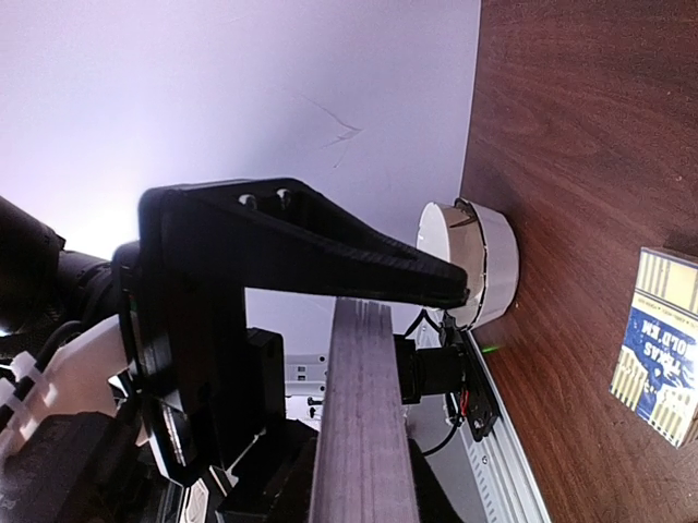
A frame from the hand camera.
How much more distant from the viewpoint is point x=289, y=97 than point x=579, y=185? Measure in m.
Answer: 0.226 m
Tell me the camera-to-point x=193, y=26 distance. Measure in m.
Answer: 0.393 m
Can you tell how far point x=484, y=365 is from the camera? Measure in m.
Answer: 0.414 m
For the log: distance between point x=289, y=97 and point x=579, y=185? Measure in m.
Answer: 0.379 m
